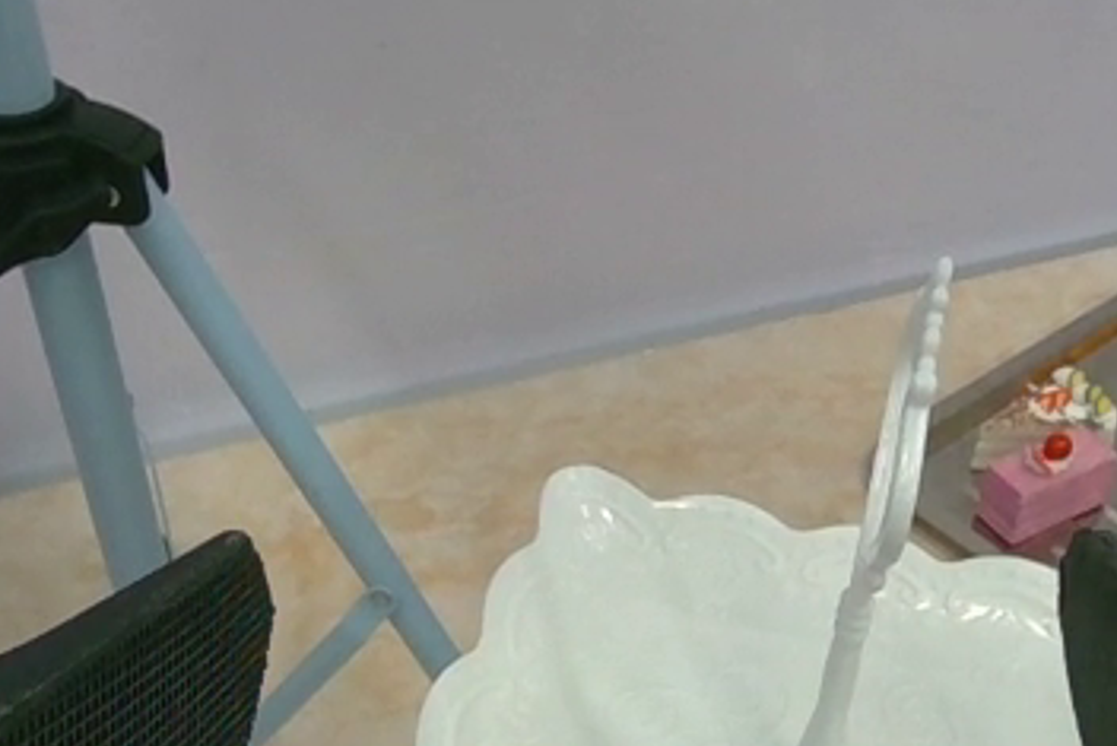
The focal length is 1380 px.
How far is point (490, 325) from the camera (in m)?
0.770
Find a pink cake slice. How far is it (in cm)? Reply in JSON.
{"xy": [1039, 496], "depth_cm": 66.3}
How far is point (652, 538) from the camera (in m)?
0.296
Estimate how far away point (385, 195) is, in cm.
69.5
